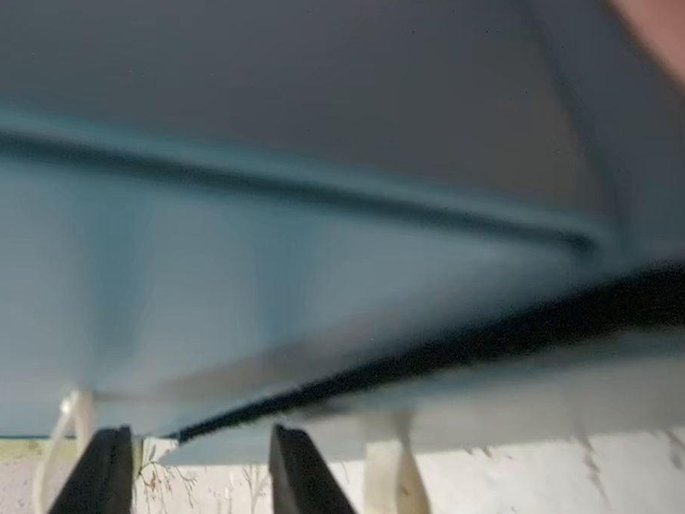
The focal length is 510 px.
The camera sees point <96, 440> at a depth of 0.085 m.
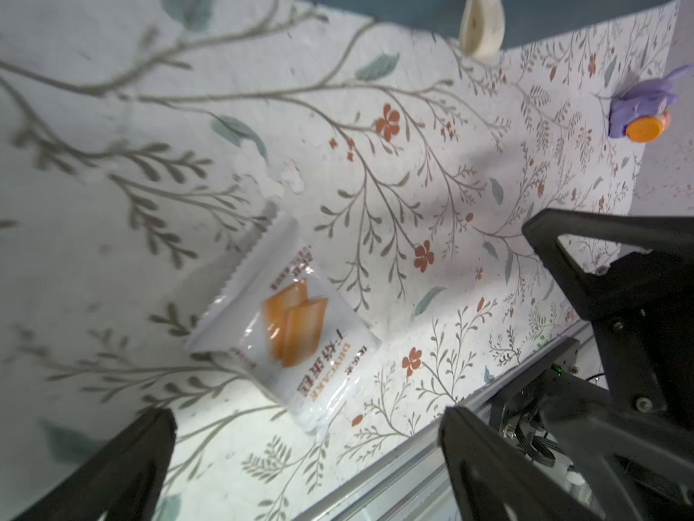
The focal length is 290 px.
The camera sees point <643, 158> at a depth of 0.499 m.
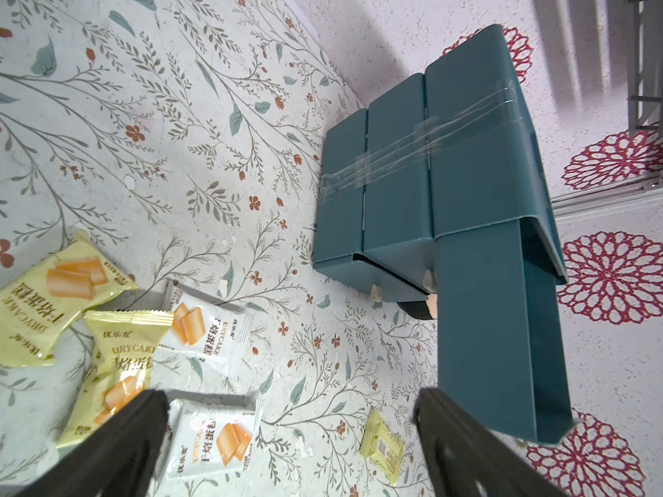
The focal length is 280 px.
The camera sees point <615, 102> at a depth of 0.577 m.
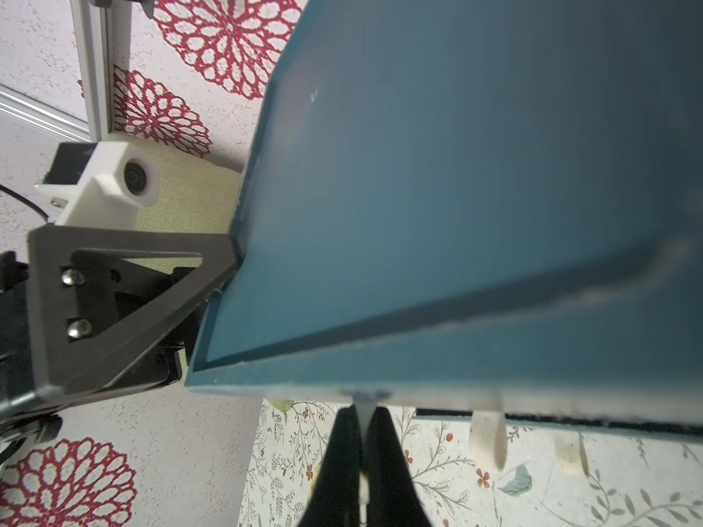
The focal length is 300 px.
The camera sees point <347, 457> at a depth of 0.071 m.
